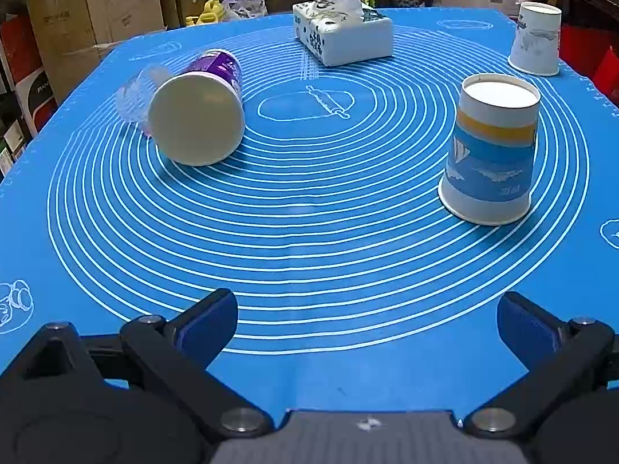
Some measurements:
Find the true width of the white paper cup at (485, 184).
A: 32 millimetres
B: 55 millimetres
C: 18 millimetres
D: 11 millimetres
B
What's the real length of the white paper cup at (485, 184), longest dimension?
A: 316 millimetres
B: 178 millimetres
C: 562 millimetres
D: 100 millimetres
D
distance from camera to the purple-labelled cup at (196, 119)?
A: 314 millimetres
B: 183 millimetres
C: 107 millimetres
D: 537 millimetres
A
Between the tissue box at (329, 34) and the white paper cup at (485, 184), which is at greater depth?
A: the tissue box
B: the white paper cup
A
